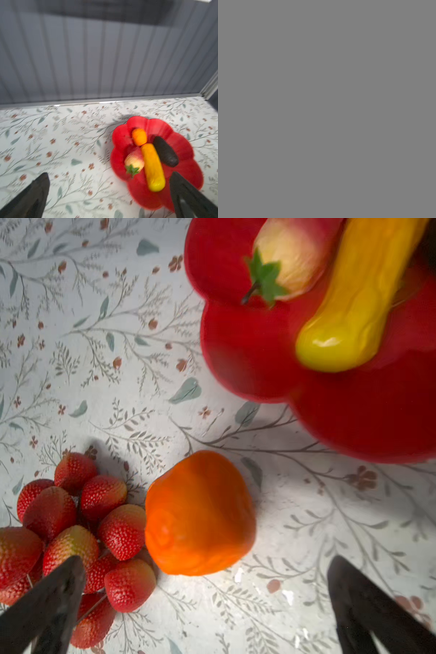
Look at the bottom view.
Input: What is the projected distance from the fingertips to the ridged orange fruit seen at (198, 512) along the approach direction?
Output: 3.8 centimeters
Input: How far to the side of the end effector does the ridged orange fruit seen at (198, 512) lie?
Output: 0.3 centimeters to the left
